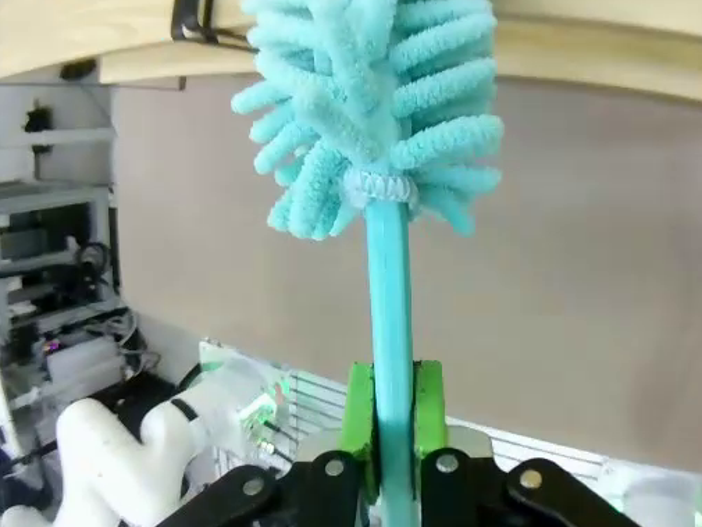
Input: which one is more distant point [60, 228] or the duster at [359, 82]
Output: Point [60, 228], I'd say.
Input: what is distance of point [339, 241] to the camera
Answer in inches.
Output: Depth: 26.1 inches.
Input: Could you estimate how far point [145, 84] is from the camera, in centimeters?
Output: 79.6 centimeters.
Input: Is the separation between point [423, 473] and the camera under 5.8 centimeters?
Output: no
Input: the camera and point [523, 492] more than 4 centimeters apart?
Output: yes
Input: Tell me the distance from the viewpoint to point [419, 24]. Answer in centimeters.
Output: It's about 11.4 centimeters away.
